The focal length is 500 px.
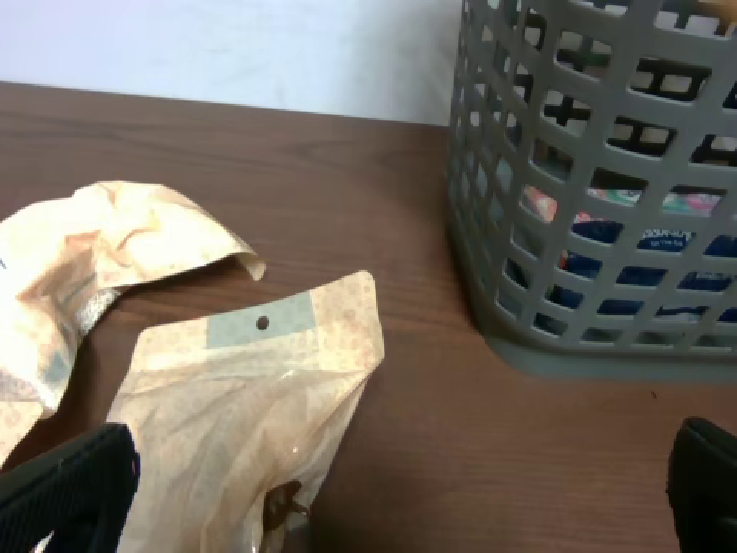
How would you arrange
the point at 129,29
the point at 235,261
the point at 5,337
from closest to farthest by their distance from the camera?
1. the point at 5,337
2. the point at 235,261
3. the point at 129,29

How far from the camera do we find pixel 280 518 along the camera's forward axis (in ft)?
0.722

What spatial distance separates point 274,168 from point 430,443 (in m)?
0.309

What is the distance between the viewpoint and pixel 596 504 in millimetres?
250

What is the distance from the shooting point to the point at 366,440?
0.264 metres

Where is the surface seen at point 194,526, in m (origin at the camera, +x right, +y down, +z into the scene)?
(-0.064, 0.092, 0.183)

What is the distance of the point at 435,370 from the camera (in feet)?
1.003

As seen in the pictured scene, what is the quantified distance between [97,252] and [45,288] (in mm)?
39

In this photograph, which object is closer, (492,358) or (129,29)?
(492,358)

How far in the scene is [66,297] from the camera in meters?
0.274

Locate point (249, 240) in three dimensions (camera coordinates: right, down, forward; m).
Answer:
(-0.091, -0.028, 0.385)

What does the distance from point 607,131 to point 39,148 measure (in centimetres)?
47.8

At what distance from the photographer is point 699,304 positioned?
244 mm

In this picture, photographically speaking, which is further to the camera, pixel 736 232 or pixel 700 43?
pixel 736 232

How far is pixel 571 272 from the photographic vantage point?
241mm

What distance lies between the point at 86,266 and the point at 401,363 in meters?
0.191

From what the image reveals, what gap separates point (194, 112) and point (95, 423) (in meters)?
0.392

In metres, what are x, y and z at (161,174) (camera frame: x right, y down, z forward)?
(-0.184, -0.091, 0.444)

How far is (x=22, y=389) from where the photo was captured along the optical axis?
0.225 m

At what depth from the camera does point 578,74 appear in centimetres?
18.4

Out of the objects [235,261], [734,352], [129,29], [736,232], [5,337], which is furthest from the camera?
[129,29]

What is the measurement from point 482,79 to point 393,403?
19.3cm

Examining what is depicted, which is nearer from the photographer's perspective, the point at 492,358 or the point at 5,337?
the point at 5,337
